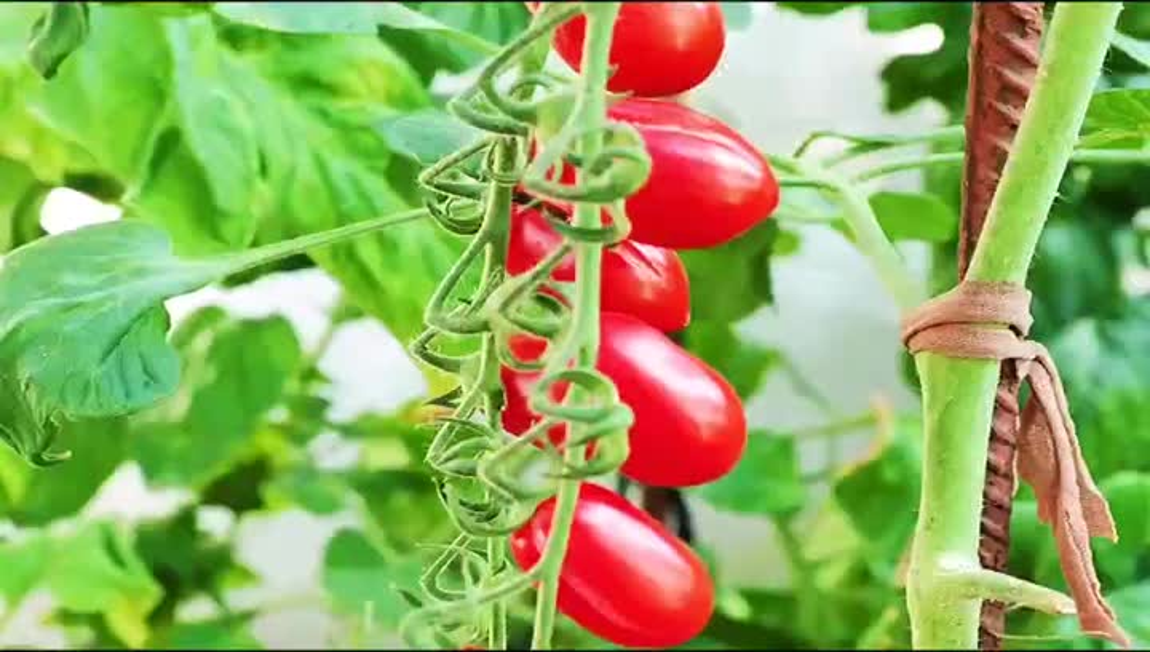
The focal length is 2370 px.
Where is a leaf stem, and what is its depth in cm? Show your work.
Location: (317, 240)
Endpoints: (213, 262), (427, 211)
Span in the image = sqrt((427 - 213)^2 + (262 - 211)^2) = 220 px
Actual span: about 5.3 cm
Depth = focal length * actual span / span in the image = 2370 * 5.3 / 220 = 57.1 cm
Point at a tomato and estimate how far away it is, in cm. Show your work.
Location: (692, 178)
Endpoints: (607, 115), (759, 222)
Span in the image = sqrt((759 - 607)^2 + (222 - 115)^2) = 186 px
Actual span: about 3.5 cm
Depth = focal length * actual span / span in the image = 2370 * 3.5 / 186 = 44.6 cm
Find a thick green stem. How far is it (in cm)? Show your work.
Location: (486, 353)
Endpoints: (495, 646), (505, 138)
Span in the image = sqrt((505 - 495)^2 + (646 - 138)^2) = 508 px
Actual span: about 9.3 cm
Depth = focal length * actual span / span in the image = 2370 * 9.3 / 508 = 43.4 cm
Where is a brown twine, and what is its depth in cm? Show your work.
Location: (1037, 425)
Endpoints: (963, 282), (1126, 646)
Span in the image = sqrt((1126 - 963)^2 + (646 - 282)^2) = 399 px
Actual span: about 8.3 cm
Depth = focal length * actual span / span in the image = 2370 * 8.3 / 399 = 49.3 cm
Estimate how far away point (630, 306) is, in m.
0.475
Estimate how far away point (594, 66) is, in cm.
38.3
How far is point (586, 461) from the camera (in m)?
0.403
